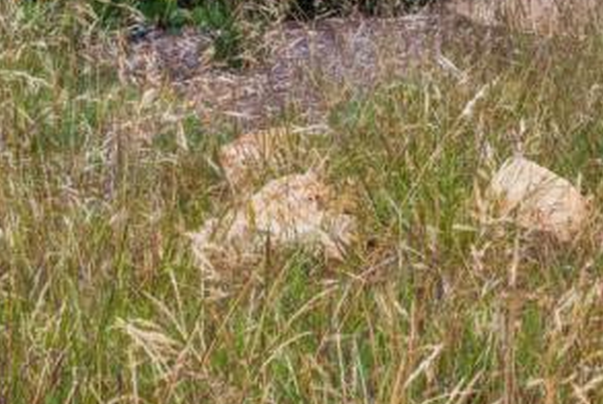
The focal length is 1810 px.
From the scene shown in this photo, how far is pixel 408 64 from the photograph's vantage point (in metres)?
5.59

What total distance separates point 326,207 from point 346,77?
3.70 ft

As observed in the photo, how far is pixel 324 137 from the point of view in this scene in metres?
5.01

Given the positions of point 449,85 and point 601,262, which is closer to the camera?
point 601,262

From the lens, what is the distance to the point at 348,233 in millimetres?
4080

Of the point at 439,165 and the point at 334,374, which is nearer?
the point at 334,374

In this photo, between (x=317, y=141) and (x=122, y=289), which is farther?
(x=317, y=141)

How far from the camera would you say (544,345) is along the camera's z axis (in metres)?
3.28

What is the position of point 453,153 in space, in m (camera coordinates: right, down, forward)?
(0.39, -0.12, 4.65)

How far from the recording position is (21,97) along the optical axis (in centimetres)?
479

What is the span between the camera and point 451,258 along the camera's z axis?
13.2ft

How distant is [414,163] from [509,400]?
80.1 inches

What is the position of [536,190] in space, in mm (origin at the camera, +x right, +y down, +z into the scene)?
(460, -23, 3603)

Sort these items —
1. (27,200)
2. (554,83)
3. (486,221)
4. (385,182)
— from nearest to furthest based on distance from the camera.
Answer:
(486,221), (27,200), (385,182), (554,83)

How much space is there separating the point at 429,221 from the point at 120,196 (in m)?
0.76

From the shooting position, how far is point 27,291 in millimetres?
3479

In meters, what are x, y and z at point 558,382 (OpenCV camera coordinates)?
(0.39, 0.28, 2.82)

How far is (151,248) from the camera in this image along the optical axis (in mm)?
3726

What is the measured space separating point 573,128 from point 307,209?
1152 mm

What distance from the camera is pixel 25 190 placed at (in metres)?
3.87

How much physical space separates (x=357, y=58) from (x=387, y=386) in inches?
136

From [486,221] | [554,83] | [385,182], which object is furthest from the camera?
[554,83]

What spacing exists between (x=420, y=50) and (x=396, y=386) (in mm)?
3474
